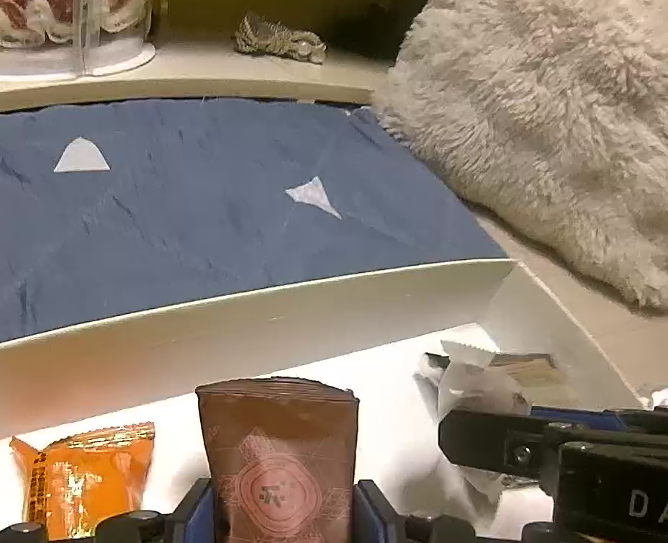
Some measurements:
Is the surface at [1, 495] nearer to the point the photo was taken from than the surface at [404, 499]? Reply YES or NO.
YES
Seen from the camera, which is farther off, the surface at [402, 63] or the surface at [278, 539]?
the surface at [402, 63]
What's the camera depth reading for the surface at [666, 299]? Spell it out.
forty-six centimetres
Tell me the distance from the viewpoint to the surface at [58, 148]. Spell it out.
thirty-two centimetres
